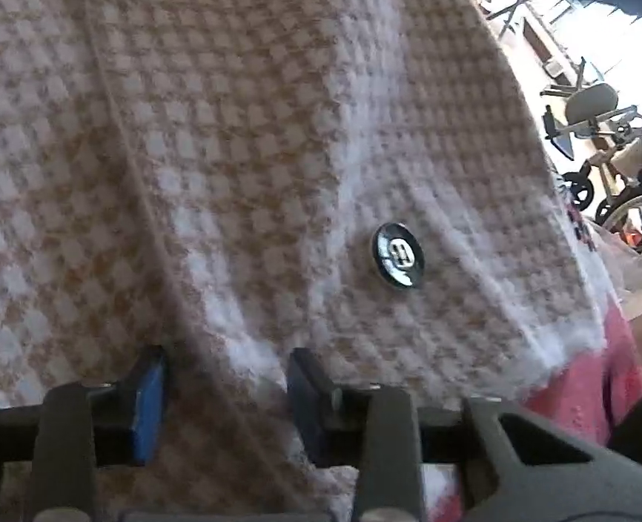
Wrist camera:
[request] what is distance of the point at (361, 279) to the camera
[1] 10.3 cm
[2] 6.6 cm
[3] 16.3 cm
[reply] 3
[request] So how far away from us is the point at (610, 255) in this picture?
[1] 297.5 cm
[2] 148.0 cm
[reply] 2
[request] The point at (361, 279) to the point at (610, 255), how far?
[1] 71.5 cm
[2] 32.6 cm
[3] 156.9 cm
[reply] 3
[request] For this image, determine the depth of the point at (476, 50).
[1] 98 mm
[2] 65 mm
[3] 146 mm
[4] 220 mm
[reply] 4
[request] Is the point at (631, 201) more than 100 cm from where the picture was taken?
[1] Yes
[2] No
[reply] 1
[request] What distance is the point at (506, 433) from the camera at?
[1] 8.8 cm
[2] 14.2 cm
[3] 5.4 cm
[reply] 1
